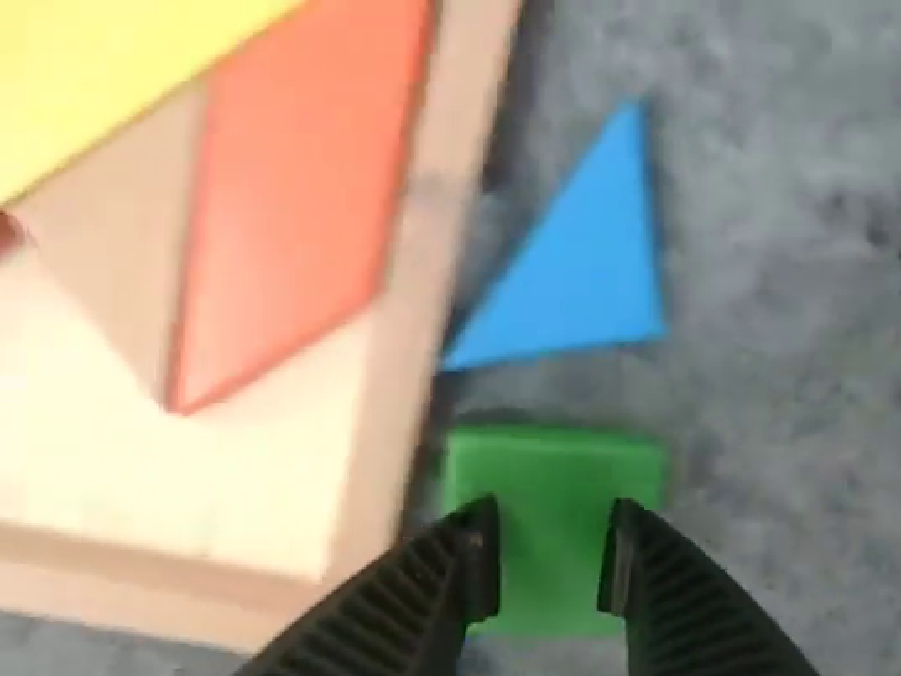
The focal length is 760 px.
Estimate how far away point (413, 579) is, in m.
0.103
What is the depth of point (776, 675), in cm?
8.7
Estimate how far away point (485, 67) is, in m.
0.099
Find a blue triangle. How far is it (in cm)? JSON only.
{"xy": [579, 269], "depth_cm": 10.9}
